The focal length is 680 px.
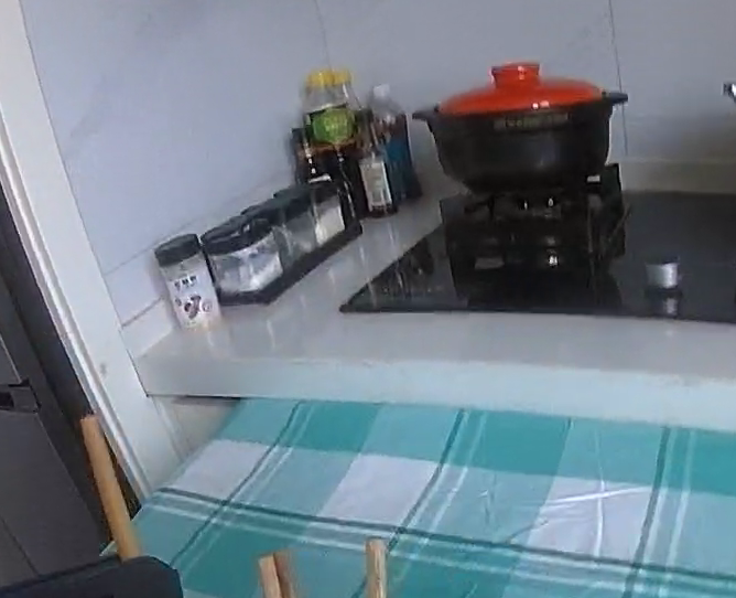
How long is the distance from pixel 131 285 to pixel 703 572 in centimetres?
69.6

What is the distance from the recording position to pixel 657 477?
454mm

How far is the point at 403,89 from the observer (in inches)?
44.31

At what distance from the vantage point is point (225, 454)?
0.644 metres

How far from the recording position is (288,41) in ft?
3.509

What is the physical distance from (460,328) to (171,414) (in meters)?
0.403

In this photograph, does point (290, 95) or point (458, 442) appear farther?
point (290, 95)

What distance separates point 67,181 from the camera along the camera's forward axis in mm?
716

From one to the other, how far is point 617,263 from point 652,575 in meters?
0.402

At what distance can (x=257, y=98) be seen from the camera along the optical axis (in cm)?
101.0

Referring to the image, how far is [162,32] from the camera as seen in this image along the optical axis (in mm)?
837

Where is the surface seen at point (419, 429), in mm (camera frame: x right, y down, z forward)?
(45, 114, 582)

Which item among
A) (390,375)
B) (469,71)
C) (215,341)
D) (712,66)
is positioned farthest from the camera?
(469,71)

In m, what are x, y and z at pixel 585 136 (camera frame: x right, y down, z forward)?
(0.233, -0.194, 0.728)

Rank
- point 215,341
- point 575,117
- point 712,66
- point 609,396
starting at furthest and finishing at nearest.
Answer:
point 712,66 → point 215,341 → point 575,117 → point 609,396

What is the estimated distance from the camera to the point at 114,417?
0.776 meters

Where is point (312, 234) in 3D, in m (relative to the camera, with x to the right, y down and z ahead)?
(-0.078, -0.092, 0.949)

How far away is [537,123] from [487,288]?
0.193 metres

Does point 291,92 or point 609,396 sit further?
point 291,92

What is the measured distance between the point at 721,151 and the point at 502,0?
0.405 m

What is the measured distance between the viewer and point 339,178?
1068 mm

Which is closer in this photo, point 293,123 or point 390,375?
point 390,375

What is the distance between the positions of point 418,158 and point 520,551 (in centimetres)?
83.0
